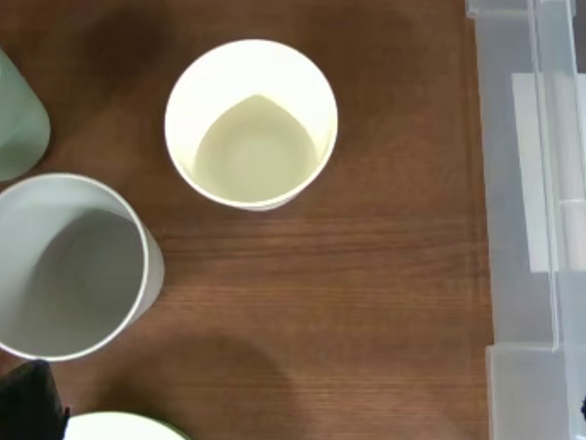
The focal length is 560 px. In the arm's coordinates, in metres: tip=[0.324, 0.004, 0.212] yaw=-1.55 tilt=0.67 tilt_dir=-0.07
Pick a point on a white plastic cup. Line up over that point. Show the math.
White plastic cup: pixel (251, 108)
Spot straight below the gripper: (300, 334)
Gap right in the picture ≈ -0.030 m
Gap up in the picture ≈ 0.126 m
Picture right, in the arm's axes = (cos(yaw), sin(yaw)) = (cos(-1.55), sin(-1.55)) = (0.021, -1.000)
Picture up, in the arm's axes = (-sin(yaw), cos(yaw)) = (1.000, 0.021)
Move = gap right * picture right + gap up * picture up = -0.030 * (0.021, -1.000) + 0.126 * (1.000, 0.021) = (0.125, 0.033) m
New position = tip + move = (0.324, 0.004) + (0.125, 0.033) = (0.449, 0.037) m
Length of the move = sqrt(0.125^2 + 0.033^2) = 0.129 m
Already lined up (within 0.02 m)? 0.129 >= 0.02, so no
